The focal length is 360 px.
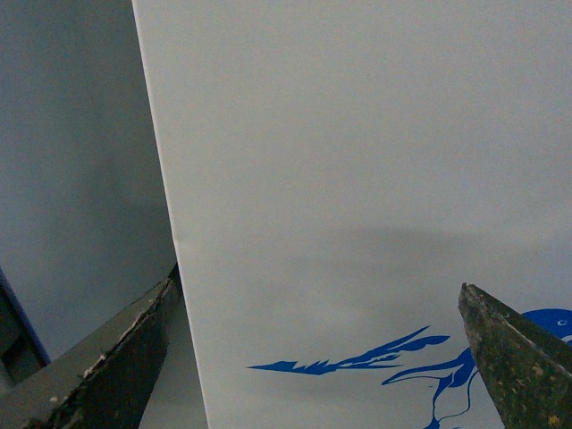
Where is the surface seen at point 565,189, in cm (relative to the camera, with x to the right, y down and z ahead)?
(12.1, -1.3, 15.3)

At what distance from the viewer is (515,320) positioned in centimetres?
8.2

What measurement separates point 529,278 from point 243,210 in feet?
0.47

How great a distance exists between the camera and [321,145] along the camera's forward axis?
0.489ft

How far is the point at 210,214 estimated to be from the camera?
0.558 ft

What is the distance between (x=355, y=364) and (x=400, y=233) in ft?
0.30

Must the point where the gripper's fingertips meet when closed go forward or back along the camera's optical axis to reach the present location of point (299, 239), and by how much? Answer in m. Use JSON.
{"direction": "forward", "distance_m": 0.072}

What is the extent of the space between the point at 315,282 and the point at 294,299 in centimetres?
1.6

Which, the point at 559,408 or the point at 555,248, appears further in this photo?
the point at 555,248

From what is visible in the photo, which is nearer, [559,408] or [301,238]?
[559,408]

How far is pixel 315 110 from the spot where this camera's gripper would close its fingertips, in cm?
7.6

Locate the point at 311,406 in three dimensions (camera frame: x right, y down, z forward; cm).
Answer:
(1.7, 12.2, 23.2)

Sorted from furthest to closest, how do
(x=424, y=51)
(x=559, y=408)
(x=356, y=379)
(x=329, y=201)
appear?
(x=356, y=379)
(x=329, y=201)
(x=424, y=51)
(x=559, y=408)

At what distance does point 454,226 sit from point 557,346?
0.312 ft

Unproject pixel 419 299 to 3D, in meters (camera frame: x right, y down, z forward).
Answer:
(0.069, 0.041, 0.184)

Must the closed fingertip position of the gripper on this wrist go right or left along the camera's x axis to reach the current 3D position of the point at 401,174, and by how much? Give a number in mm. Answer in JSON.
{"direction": "right", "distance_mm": 41}

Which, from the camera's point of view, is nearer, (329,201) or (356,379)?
(329,201)

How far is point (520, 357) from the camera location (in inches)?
3.03

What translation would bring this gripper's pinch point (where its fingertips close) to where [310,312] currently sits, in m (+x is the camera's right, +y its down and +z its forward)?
(0.005, 0.029, 0.094)

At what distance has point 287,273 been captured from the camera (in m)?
0.18

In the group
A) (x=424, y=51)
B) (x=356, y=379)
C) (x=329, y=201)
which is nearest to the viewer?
(x=424, y=51)

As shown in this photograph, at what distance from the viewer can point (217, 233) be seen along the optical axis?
0.575ft

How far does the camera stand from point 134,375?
0.259 ft

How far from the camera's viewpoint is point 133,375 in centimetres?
7.9

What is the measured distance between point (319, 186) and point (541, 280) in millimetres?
120

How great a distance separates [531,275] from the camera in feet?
0.57

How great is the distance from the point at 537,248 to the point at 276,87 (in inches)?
5.56
